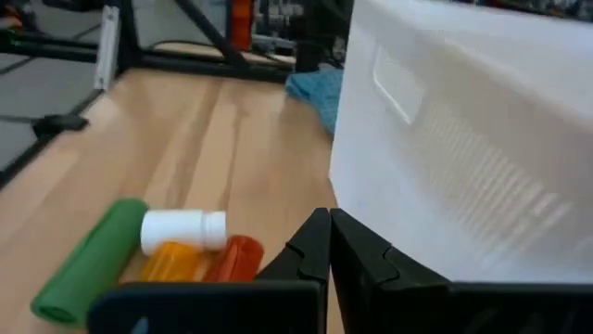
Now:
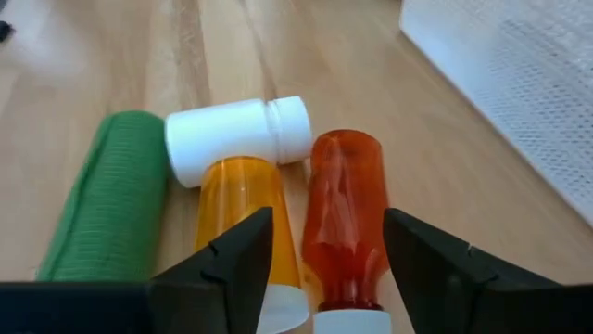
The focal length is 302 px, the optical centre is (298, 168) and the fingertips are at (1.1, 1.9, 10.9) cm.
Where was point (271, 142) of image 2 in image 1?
[201, 237]
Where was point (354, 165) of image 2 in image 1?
[244, 257]
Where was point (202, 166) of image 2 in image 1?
[157, 244]
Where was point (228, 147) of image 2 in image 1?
[175, 236]
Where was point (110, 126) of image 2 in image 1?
[115, 208]
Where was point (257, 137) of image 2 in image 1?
[193, 234]
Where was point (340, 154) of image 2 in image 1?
[237, 250]
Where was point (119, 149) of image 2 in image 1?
[114, 223]
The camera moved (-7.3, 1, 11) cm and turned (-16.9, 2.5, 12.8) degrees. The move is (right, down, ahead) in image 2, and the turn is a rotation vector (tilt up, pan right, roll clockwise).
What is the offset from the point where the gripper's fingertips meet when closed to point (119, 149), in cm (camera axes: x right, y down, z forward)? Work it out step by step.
Match in image 1: (114, 223)
Lens distortion: small, but the shift is too small to rely on once the turn is undone
Depth: about 12.9 cm
Right of the camera = (x - centre x) * depth / focal length = (119 - 298) * 12.9 / 302 = -7.6 cm
Down from the camera = (y - centre y) * depth / focal length = (149 - 168) * 12.9 / 302 = -0.8 cm
From the fingertips = (right, down, depth) - fingertips = (-7.6, -0.8, 12.9) - (1.1, 1.9, 10.9) = (-8.7, -2.7, 2.0) cm
Between the fingers? no
